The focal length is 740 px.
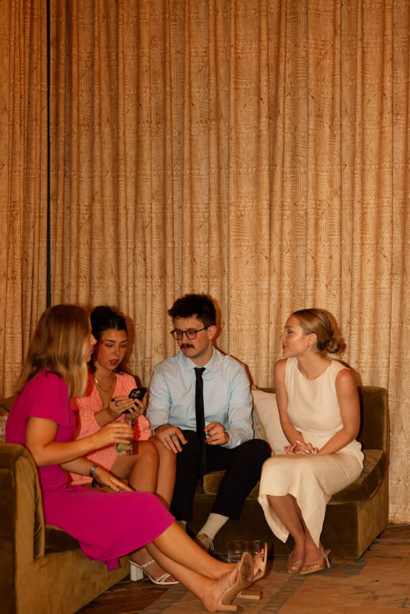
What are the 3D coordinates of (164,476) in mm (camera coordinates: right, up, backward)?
(-186, -771, -3370)

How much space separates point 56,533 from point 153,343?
6.37 ft

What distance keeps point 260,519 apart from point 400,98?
2427mm

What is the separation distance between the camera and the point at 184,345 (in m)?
3.77

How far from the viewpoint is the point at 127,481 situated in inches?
135

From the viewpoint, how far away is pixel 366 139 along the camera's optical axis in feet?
13.8

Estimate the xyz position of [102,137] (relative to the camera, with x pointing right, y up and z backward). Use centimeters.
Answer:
(-64, 106, -456)

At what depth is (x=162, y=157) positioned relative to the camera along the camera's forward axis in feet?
14.8

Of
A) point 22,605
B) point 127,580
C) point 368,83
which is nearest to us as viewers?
point 22,605

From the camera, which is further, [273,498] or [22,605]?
[273,498]

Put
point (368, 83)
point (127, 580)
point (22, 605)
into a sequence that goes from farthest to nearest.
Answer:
point (368, 83), point (127, 580), point (22, 605)

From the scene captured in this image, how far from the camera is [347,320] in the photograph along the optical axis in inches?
167

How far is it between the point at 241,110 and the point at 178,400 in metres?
1.77

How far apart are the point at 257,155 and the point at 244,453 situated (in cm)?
181

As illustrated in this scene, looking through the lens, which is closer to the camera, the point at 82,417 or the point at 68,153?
the point at 82,417

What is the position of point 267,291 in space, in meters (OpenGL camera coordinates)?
(0.37, 0.09, -4.33)

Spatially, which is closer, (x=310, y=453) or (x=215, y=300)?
(x=310, y=453)

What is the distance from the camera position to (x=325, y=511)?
3.27m

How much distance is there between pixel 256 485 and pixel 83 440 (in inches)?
45.5

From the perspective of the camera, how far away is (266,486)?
10.5 feet

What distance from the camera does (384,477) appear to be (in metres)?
3.84

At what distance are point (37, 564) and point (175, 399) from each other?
4.66 feet

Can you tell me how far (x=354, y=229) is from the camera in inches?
167
